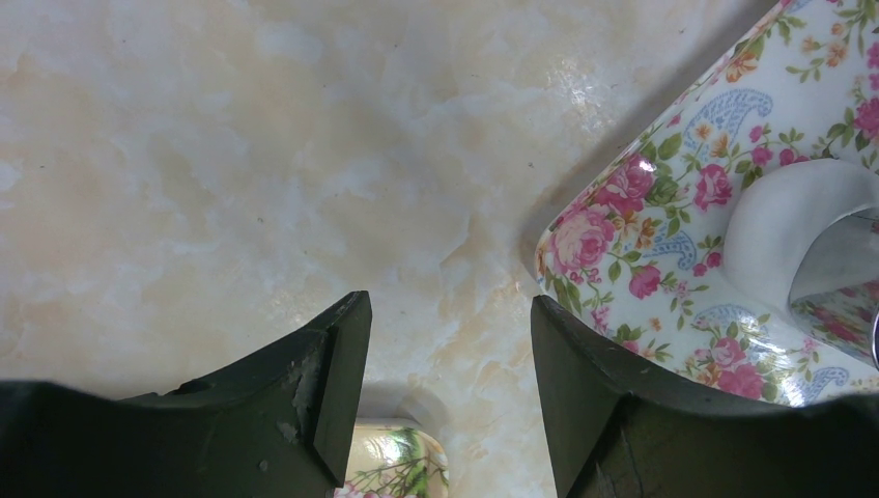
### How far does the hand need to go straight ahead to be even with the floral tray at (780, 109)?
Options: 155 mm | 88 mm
88 mm

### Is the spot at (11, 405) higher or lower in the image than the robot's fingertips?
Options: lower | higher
lower

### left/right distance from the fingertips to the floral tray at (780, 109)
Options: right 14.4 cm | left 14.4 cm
right 14.4 cm

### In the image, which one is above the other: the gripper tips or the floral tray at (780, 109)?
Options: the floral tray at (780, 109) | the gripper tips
the floral tray at (780, 109)

